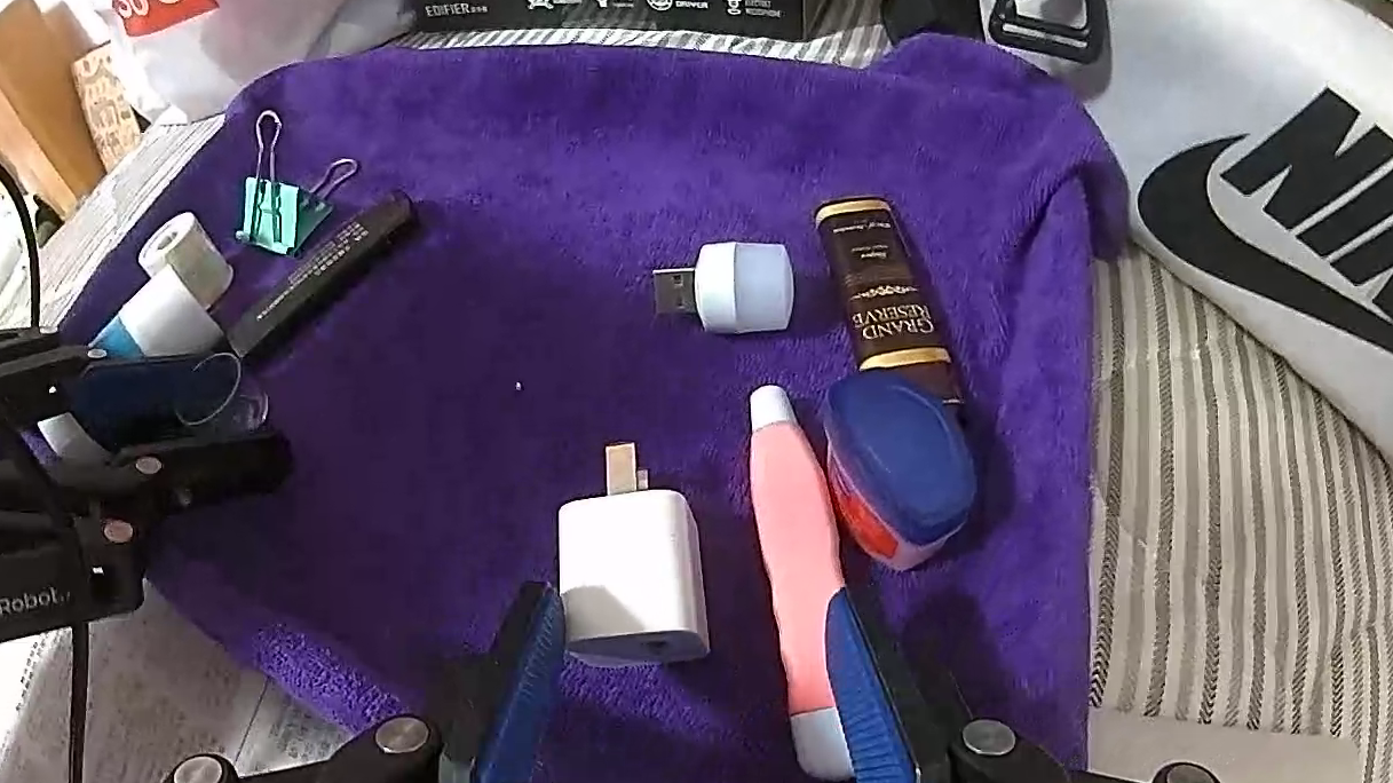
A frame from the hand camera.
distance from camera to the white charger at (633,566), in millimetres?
I'd estimate 127 millimetres.

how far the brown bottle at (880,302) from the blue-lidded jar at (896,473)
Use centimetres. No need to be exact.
About 6 centimetres.

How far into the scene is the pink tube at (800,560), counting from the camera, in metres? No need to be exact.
I'd say 0.14 metres.

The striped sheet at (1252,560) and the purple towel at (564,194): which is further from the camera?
That would be the purple towel.

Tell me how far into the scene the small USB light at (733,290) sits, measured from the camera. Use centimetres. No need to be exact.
Somewhere near 17 centimetres.

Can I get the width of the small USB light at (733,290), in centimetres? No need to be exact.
Maybe 2 centimetres.

